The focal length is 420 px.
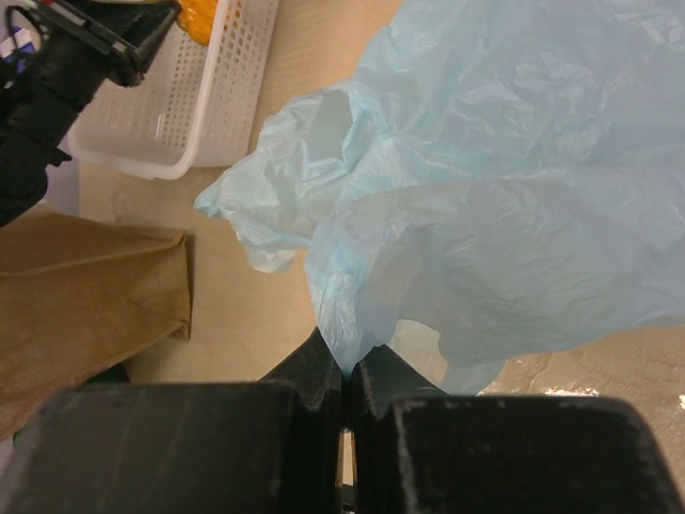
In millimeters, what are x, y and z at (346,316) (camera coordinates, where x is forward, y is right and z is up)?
(103, -1, -13)

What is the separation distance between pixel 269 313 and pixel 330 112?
0.31m

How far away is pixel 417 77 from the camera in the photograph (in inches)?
8.35

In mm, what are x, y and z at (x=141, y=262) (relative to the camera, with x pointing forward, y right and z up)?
(501, -250, 1)

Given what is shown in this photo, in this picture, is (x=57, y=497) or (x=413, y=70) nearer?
(x=57, y=497)

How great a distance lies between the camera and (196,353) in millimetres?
543

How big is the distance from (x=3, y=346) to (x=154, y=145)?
32.9 cm

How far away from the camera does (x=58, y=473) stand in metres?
0.03

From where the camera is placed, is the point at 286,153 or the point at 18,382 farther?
the point at 18,382

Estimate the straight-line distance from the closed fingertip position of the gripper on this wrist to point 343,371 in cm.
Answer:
6.0

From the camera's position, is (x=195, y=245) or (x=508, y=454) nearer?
(x=508, y=454)

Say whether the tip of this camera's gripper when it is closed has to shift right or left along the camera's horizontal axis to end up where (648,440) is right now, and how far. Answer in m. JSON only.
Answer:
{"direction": "right", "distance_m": 0.024}

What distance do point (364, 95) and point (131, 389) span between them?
20.9 cm

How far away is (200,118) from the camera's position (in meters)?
0.43

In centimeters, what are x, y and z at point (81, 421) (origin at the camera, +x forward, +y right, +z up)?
(3.2, -2.1, -1.2)

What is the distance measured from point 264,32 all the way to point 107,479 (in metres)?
0.55

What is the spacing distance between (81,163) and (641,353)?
32.96 inches

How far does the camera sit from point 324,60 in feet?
1.50

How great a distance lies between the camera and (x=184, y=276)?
0.54m

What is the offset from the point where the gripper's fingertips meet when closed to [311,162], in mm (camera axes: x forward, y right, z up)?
(63, -18, 69)

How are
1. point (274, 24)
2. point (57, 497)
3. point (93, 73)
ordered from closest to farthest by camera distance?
point (57, 497) < point (93, 73) < point (274, 24)

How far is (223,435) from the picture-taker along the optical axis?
0.103 feet

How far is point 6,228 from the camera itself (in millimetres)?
443

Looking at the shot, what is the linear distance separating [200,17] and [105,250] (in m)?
0.28

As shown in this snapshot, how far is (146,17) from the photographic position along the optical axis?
43.3 centimetres

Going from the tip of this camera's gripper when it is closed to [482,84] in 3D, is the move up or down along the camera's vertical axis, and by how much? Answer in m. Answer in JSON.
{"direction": "up", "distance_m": 0.106}

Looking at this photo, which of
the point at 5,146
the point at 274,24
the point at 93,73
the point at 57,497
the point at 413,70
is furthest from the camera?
the point at 274,24
